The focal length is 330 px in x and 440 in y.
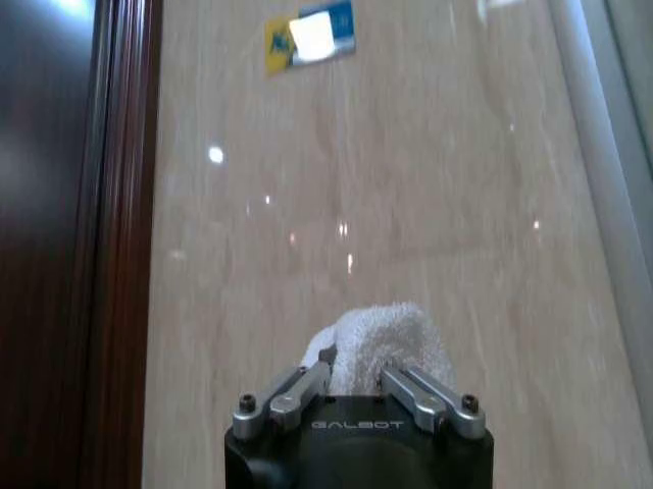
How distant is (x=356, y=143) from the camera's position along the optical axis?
37.5cm

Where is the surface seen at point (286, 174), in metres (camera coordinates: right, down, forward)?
(-0.050, -0.064, 0.386)

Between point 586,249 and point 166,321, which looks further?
point 166,321

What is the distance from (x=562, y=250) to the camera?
1.000 feet

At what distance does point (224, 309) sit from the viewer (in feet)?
1.20

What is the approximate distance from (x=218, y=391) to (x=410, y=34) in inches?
14.67

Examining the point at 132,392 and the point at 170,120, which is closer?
the point at 132,392

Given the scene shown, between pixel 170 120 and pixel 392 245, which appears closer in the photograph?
pixel 392 245

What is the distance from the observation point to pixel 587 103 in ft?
1.05

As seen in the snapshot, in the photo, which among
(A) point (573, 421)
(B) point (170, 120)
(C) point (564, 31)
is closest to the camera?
(A) point (573, 421)

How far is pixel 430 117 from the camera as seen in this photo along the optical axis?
0.36m

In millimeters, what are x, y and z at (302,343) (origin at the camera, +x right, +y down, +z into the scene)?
(-27, 73, 337)

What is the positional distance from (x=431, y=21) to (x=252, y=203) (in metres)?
0.26

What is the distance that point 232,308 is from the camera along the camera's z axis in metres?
0.36

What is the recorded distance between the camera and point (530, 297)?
30.1cm

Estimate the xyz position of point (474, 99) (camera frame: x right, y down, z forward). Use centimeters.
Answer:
(15.7, -12.0, 35.7)

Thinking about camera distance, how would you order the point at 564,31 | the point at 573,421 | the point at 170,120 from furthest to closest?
the point at 170,120, the point at 564,31, the point at 573,421

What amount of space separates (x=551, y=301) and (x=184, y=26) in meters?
0.53

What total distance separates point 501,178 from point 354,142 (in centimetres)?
15.6

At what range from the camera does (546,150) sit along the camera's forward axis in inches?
12.95

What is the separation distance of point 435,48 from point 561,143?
0.505 feet

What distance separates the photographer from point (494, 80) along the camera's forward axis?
1.171 feet

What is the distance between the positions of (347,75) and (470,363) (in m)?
0.28
